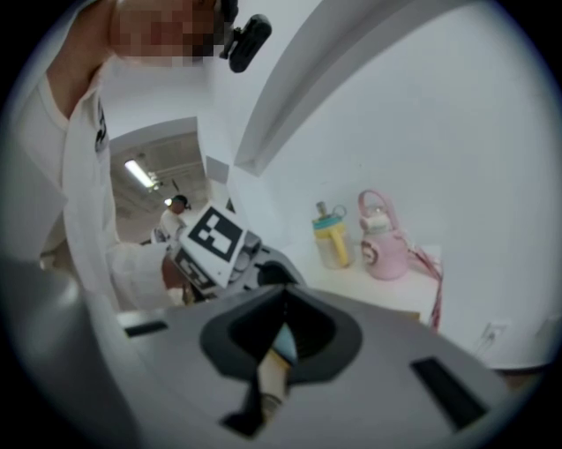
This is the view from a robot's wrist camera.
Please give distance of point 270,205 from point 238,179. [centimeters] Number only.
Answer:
30.4
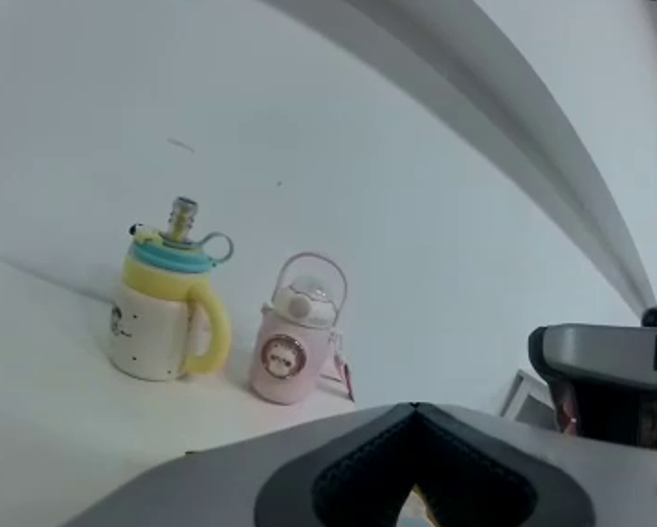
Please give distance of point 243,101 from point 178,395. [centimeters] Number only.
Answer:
43.1
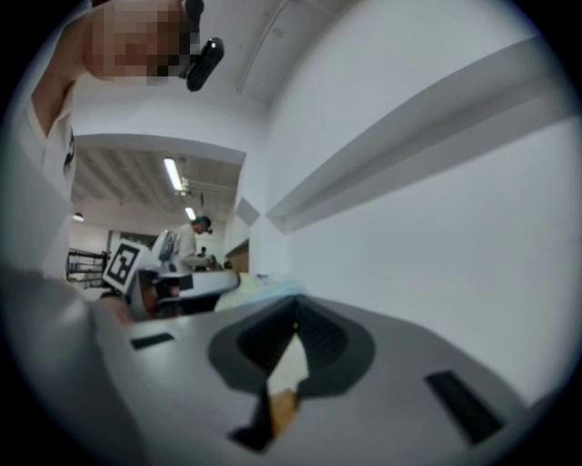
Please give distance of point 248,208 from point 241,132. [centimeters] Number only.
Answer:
82.4
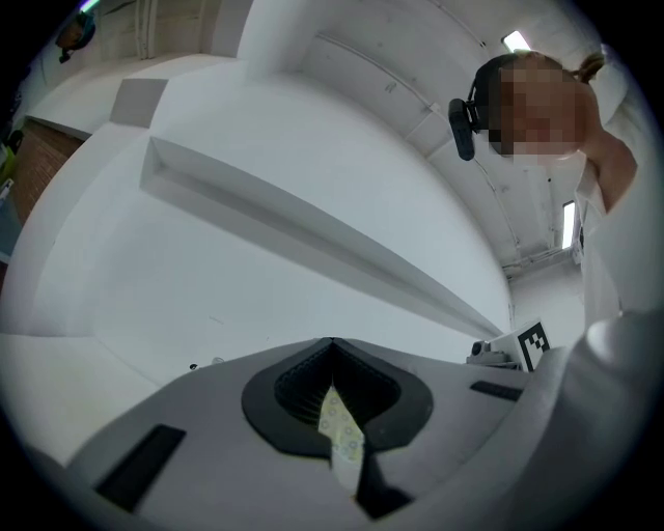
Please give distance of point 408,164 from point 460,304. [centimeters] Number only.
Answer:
109.5
